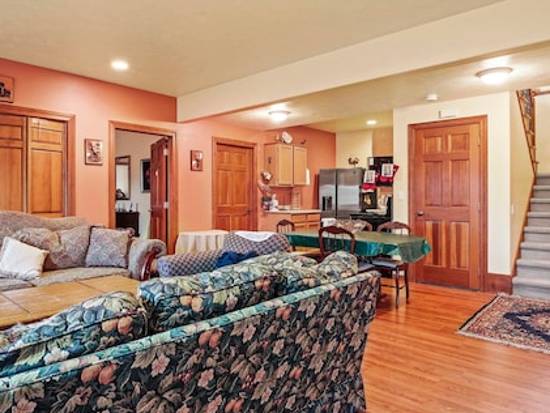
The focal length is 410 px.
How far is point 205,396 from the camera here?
1.44 metres

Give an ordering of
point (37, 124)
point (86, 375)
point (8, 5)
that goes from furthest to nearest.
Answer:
point (37, 124)
point (8, 5)
point (86, 375)

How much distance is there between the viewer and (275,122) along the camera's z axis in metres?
6.42

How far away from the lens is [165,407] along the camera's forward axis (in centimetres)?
130

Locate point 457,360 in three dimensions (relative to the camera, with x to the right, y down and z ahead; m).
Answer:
(1.30, 1.11, 3.09)

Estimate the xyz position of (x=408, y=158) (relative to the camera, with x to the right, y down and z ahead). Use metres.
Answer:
(1.81, -0.65, 5.88)

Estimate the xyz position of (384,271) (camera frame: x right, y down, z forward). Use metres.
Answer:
(1.22, 0.74, 4.81)

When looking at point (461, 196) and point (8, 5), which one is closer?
point (8, 5)

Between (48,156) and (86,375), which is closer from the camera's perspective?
(86,375)

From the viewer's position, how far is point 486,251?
17.4ft

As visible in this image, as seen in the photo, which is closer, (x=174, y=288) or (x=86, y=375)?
(x=86, y=375)

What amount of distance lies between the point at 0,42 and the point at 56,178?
1454 millimetres

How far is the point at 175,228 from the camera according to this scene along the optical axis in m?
5.52

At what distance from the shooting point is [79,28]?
3257 mm

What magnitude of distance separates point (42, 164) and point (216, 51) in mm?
2235

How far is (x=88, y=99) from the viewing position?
4.60 m

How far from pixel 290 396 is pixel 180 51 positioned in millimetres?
3200

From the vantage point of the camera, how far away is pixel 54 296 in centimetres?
253

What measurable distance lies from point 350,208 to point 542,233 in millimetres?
2972

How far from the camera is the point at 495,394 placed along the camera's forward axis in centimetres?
259

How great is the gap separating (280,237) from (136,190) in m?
4.91

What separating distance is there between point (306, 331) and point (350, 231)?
247 centimetres

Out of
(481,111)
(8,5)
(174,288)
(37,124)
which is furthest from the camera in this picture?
(481,111)
